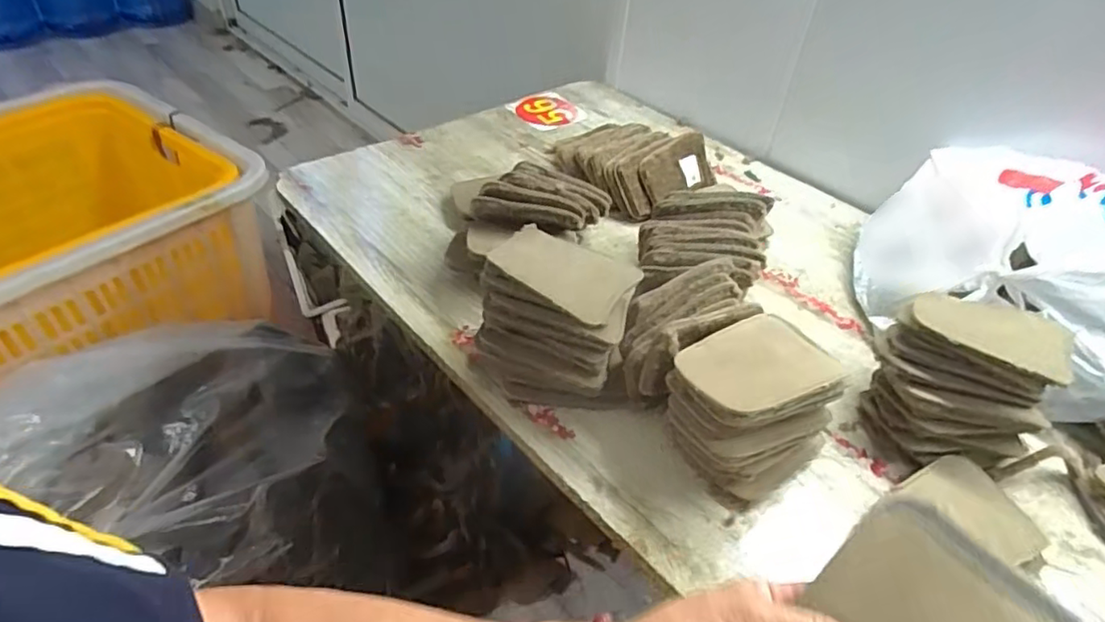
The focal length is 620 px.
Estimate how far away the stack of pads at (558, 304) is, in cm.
54.7
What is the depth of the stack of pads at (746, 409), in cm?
49.1
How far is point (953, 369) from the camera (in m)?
0.479
